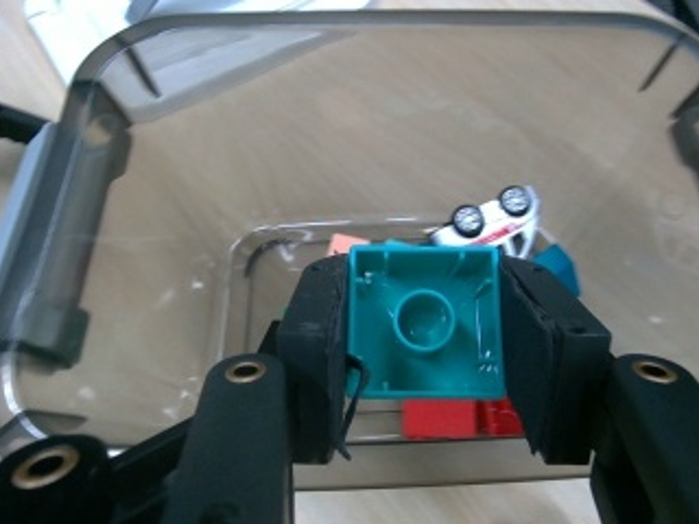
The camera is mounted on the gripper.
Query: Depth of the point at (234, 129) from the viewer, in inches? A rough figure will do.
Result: The camera sees the point at (234, 129) at a depth of 9 in.
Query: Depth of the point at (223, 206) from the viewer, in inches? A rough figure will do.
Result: The camera sees the point at (223, 206) at a depth of 11 in.
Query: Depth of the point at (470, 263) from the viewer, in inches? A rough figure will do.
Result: The camera sees the point at (470, 263) at a depth of 4 in.
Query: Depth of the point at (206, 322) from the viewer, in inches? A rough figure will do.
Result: The camera sees the point at (206, 322) at a depth of 11 in.
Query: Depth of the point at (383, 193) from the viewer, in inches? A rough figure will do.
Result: The camera sees the point at (383, 193) at a depth of 12 in.
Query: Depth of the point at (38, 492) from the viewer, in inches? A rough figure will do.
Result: The camera sees the point at (38, 492) at a depth of 2 in.
